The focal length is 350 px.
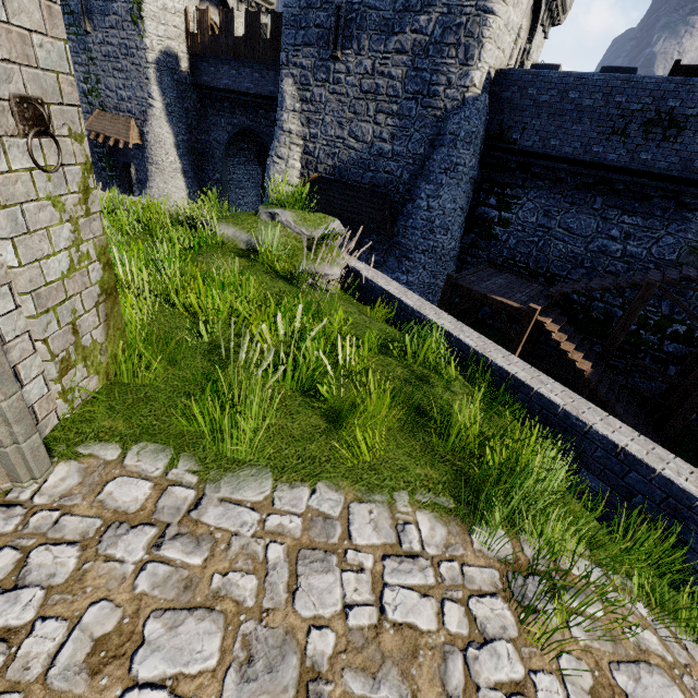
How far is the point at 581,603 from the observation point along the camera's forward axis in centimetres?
229

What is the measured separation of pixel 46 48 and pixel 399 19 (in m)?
16.3

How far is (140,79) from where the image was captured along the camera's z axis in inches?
863

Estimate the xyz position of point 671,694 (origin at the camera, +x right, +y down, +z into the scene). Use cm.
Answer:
(194, 208, 210)

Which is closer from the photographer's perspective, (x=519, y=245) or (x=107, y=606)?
(x=107, y=606)

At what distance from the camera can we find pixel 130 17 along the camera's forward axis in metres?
20.5

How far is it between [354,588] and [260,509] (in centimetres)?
86

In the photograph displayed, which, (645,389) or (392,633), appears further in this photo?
(645,389)

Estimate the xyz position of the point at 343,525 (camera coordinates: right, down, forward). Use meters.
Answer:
(-0.05, 1.33, 2.63)

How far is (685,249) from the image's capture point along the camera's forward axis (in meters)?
12.3

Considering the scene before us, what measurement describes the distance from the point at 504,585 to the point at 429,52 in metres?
17.3

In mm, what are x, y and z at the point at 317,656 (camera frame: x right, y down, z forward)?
(-174, 1716, 1951)

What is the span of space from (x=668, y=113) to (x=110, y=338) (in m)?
16.6

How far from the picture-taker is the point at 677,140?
444 inches

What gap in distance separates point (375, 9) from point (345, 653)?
1942 cm

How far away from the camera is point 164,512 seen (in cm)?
247

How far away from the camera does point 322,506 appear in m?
2.73

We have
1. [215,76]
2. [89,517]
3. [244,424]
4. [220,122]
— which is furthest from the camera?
[220,122]

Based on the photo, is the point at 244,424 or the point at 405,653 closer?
the point at 405,653

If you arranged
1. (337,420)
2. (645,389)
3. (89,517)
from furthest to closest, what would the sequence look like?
(645,389) → (337,420) → (89,517)

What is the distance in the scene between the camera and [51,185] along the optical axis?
2457mm

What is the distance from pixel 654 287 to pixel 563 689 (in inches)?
484

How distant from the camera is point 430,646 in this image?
81.7 inches
